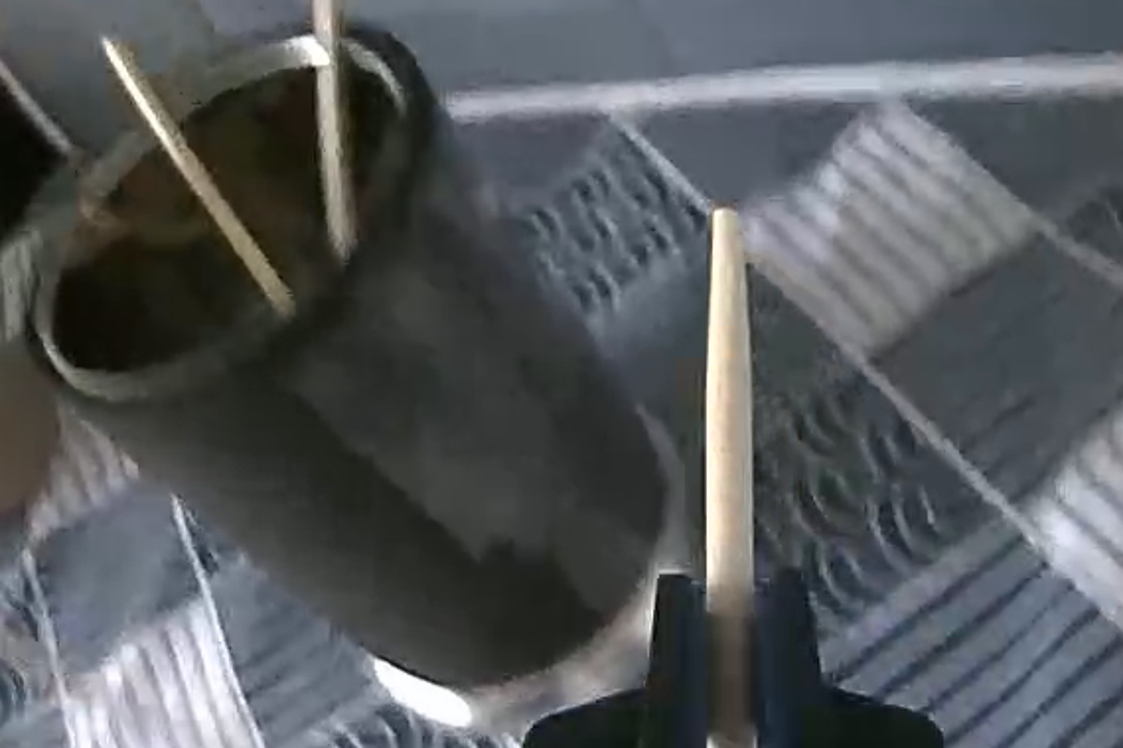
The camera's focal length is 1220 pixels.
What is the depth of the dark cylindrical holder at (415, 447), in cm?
26.7
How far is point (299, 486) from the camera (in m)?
0.239
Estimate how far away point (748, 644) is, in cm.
11.4
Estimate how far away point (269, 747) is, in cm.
34.4
